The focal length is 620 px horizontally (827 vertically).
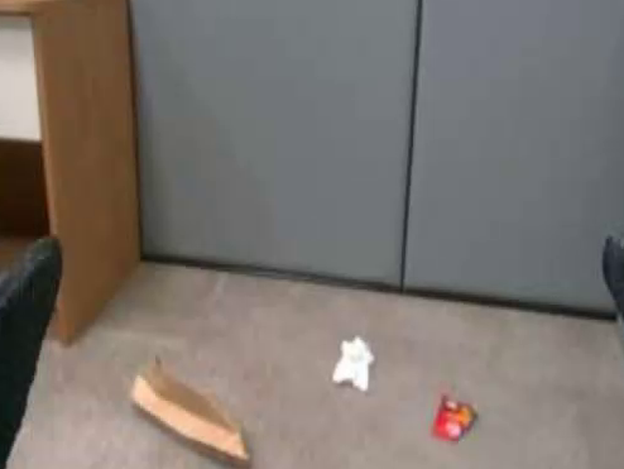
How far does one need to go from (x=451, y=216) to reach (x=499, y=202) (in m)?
0.09

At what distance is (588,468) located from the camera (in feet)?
2.75

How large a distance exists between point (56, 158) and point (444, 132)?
0.68 metres

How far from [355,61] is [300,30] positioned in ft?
0.36

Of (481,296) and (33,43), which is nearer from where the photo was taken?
(33,43)

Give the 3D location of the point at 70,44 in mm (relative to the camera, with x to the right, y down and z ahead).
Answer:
(-392, -230, 977)

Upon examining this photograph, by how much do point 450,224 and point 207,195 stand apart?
491 mm

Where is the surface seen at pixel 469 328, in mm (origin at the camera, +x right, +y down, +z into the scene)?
(284, 128, 1137)

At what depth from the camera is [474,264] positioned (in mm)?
1221

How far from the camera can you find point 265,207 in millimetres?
1267

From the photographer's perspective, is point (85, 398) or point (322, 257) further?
point (322, 257)

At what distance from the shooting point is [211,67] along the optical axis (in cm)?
119.8

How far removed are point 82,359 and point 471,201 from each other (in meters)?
0.73

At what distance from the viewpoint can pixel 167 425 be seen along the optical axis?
0.87m

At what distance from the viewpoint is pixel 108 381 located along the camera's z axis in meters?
0.94

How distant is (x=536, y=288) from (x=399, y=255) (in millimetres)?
262

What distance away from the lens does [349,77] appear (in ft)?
3.80

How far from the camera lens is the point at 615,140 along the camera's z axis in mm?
1101

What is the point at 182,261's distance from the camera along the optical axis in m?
1.31

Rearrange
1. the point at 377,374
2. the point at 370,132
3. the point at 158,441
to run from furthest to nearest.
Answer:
the point at 370,132
the point at 377,374
the point at 158,441

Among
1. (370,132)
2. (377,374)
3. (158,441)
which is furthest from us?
(370,132)

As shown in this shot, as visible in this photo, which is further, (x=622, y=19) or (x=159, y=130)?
(x=159, y=130)

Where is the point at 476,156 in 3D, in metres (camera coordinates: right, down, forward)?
(0.301, -0.108, 1.157)
